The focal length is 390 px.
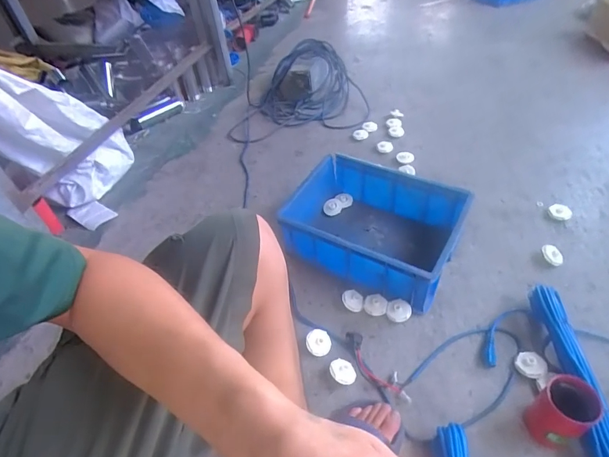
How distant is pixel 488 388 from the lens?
0.755 metres

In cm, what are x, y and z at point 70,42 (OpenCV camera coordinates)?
(-124.7, -99.0, 208.2)

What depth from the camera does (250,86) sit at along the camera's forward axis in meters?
1.799

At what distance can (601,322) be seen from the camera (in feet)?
2.725

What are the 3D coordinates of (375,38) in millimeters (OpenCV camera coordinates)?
(431, -1153, 2356)

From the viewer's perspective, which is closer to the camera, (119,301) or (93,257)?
(119,301)

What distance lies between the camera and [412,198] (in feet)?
3.484

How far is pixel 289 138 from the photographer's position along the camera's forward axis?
1.460 m

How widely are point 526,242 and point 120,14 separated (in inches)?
82.15

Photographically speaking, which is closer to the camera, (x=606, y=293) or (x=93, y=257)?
(x=93, y=257)

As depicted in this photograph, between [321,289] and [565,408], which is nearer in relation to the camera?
[565,408]

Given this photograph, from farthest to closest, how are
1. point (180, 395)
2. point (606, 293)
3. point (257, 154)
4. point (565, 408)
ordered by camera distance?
1. point (257, 154)
2. point (606, 293)
3. point (565, 408)
4. point (180, 395)

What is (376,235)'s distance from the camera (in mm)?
1061

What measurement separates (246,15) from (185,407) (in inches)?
100.42

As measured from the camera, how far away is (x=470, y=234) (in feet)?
3.437

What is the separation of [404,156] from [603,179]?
0.602 metres

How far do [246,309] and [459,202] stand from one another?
0.709 metres

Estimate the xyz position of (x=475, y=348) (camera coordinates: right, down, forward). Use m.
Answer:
(0.358, 0.251, 0.811)

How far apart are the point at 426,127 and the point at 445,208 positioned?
0.521 m

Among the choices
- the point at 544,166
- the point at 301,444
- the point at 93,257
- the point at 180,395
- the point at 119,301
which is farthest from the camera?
the point at 544,166

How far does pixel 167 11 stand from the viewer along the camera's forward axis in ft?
6.809

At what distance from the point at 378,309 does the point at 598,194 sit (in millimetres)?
806

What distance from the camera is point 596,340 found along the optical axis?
2.626 feet
